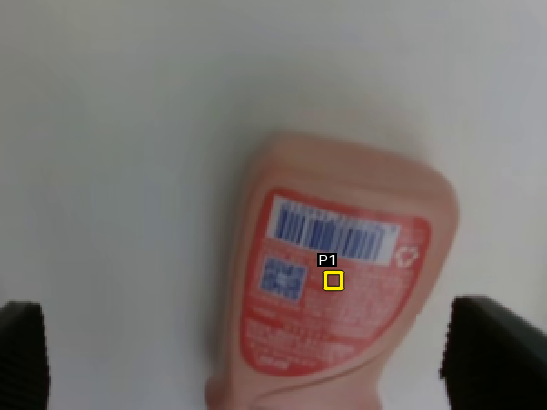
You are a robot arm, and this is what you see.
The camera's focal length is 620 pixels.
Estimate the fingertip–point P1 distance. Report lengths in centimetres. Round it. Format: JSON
{"estimate_cm": 5}
